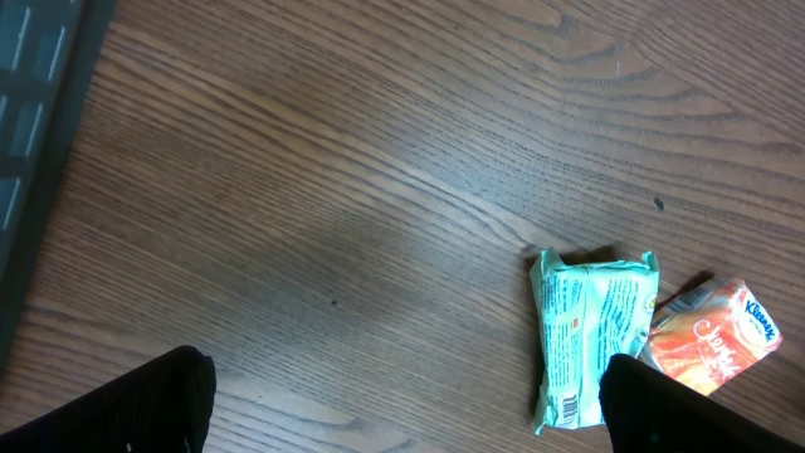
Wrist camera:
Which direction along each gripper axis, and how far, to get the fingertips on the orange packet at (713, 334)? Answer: Right 191 millimetres, down 96 millimetres and forward 124 millimetres
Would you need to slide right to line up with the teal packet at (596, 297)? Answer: Yes
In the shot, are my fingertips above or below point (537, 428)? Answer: Above
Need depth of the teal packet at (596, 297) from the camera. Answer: 239 millimetres
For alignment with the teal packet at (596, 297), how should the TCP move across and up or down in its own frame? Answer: Right 114 millimetres and down 69 millimetres
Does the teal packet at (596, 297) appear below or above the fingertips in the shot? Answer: Above
